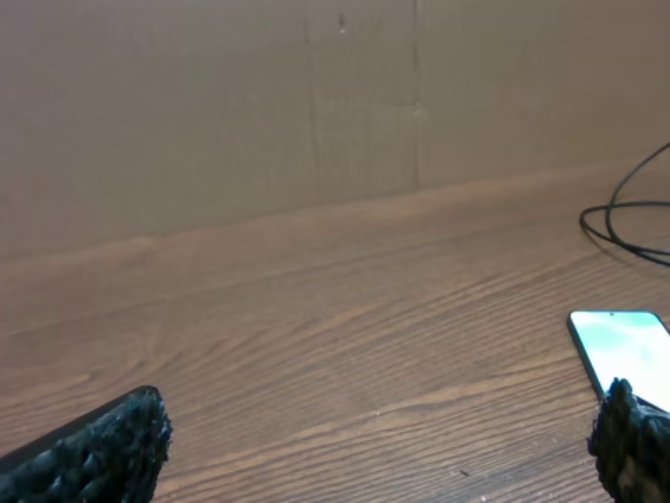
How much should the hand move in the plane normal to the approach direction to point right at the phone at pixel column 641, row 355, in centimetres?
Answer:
19.1 to the right and 14.9 down
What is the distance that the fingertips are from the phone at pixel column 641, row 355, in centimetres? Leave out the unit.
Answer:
31.7
